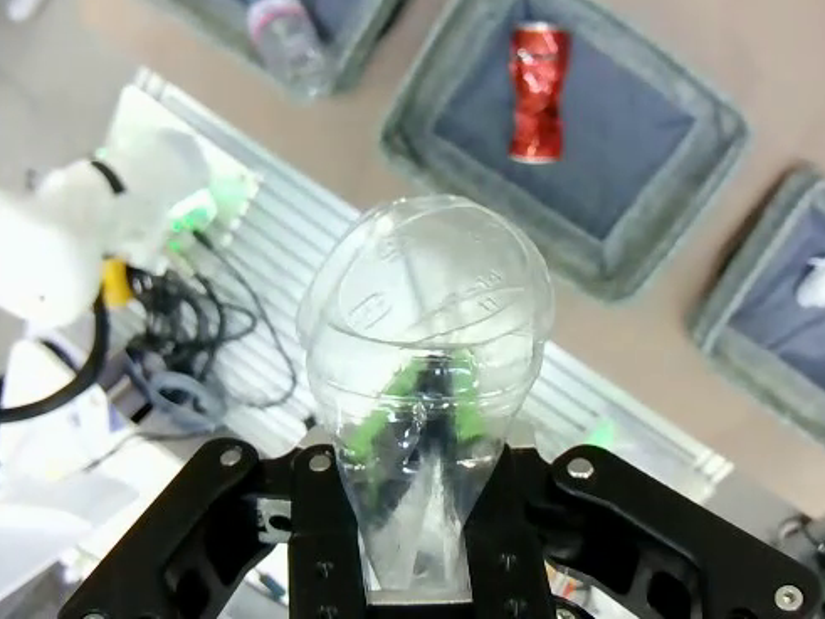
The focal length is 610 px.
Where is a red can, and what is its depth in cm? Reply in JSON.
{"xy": [540, 42], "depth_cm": 51.5}
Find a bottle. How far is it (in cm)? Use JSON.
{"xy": [281, 29], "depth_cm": 51.2}
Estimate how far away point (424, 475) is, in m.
0.10
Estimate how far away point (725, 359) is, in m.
0.58
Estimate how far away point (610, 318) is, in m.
0.63
